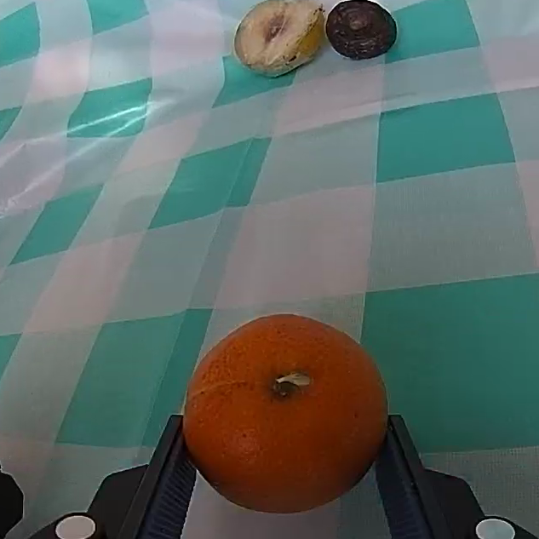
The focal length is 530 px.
(1) If they were matching objects, which would take up fewer pixels in this wrist-camera shot, the dark fruit at 359,31 or the orange at 283,415?
Solution: the dark fruit
(2) If the photo is cropped starting at the lower edge, would the orange at 283,415 be removed before the dark fruit at 359,31?
Solution: yes
(3) Suppose a haze effect is added that grows stronger toward the bottom of the picture; which of the dark fruit at 359,31 or the orange at 283,415 looks hazier?
Solution: the orange
(4) If the picture stays fixed, which way must the frame move to put the dark fruit at 359,31 in the centre, left or right?
Solution: right
